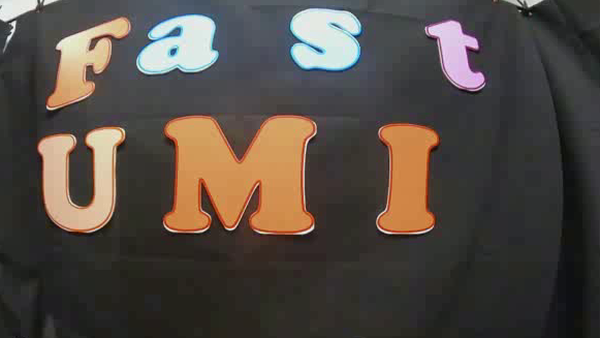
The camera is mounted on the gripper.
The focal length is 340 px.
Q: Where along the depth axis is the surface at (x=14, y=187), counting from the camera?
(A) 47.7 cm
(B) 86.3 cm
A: B
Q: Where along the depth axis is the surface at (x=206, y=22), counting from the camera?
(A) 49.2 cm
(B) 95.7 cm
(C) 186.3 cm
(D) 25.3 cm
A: B
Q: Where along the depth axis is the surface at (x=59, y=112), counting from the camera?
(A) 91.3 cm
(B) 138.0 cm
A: A
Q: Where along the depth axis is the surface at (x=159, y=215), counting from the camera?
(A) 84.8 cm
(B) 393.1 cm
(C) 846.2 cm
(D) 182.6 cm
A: A
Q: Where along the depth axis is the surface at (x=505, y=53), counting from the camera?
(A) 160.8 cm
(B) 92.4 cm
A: B
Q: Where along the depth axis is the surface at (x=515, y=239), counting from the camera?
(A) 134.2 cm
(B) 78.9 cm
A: B
